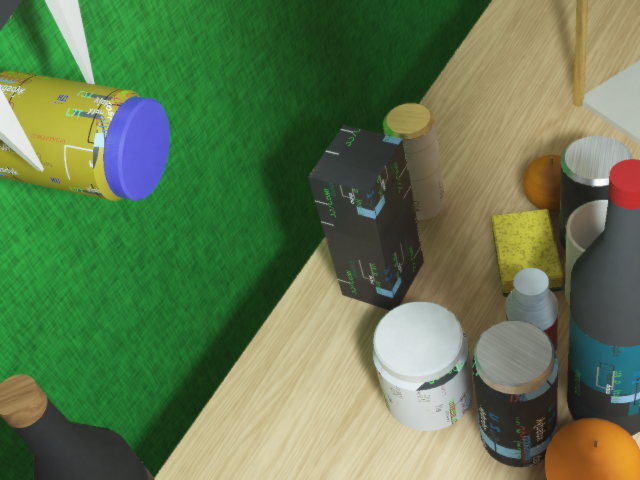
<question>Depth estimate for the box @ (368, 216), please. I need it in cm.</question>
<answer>82.7</answer>
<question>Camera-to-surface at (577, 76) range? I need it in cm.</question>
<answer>104.3</answer>
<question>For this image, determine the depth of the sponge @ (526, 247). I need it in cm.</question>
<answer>92.7</answer>
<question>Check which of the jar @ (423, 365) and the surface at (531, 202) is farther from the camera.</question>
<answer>surface at (531, 202)</answer>
